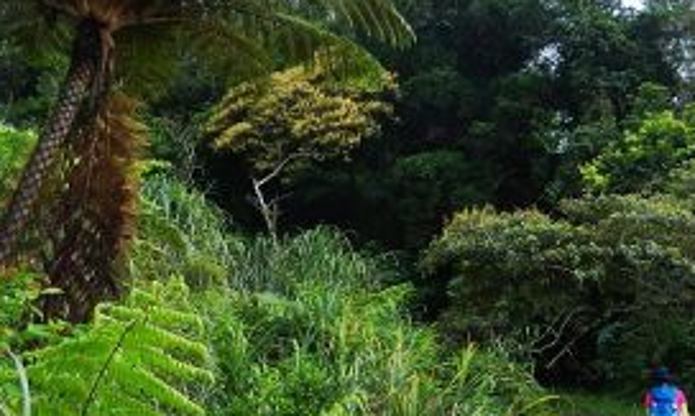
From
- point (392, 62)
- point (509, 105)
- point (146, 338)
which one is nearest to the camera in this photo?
point (146, 338)

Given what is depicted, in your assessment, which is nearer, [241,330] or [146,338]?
[146,338]

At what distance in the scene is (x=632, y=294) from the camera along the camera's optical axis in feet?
10.0

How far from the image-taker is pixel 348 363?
12.9ft

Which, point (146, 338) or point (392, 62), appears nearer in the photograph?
point (146, 338)

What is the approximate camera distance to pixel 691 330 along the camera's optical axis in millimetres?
2923

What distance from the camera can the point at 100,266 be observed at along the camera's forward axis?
363 centimetres

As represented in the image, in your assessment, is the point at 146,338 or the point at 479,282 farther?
the point at 479,282

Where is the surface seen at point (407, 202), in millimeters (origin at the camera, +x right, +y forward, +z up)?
(169, 3109, 15)

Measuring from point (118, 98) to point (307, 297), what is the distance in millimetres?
951

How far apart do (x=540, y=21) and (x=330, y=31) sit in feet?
3.85

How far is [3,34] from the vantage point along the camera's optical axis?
3.98 meters

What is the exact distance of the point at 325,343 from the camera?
4.15 metres

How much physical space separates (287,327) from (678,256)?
1.66 m

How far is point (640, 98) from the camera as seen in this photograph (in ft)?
9.39

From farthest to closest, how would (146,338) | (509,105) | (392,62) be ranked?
(392,62), (509,105), (146,338)

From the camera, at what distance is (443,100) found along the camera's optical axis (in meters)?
3.08

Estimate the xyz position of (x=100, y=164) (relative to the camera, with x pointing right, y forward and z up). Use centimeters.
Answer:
(-83, 375, 15)

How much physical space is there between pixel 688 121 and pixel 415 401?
130cm

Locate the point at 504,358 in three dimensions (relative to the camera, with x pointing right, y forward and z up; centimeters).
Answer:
(47, 330, -45)

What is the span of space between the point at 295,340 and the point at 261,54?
1.06 meters

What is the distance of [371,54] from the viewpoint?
3.55 metres

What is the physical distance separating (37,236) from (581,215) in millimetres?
1733
